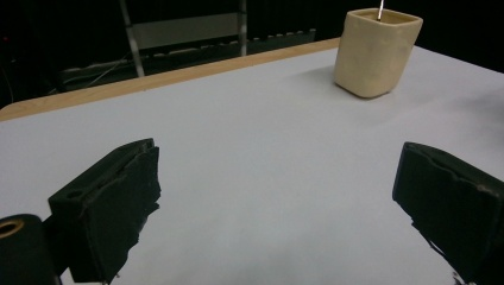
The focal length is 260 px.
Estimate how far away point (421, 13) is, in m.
0.988
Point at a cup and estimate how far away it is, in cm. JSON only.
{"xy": [377, 42], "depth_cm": 34.2}
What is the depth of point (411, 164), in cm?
8.4
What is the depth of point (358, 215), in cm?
23.3
